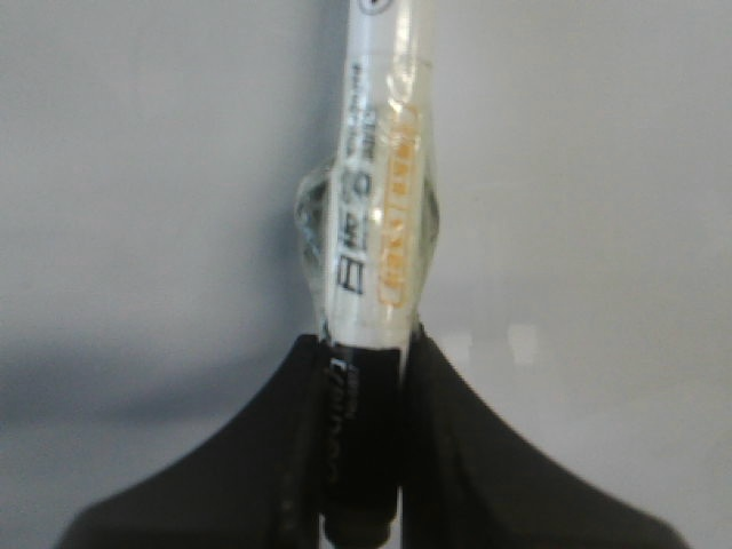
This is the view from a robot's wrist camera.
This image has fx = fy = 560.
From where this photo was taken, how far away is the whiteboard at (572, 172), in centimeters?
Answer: 15.4 cm
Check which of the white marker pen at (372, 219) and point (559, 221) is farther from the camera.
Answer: Point (559, 221)
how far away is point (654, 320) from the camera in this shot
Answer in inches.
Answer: 7.0 in
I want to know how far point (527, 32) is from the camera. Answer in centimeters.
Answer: 13.8 cm
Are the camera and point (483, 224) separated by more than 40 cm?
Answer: No
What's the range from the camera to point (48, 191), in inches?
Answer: 4.9 in
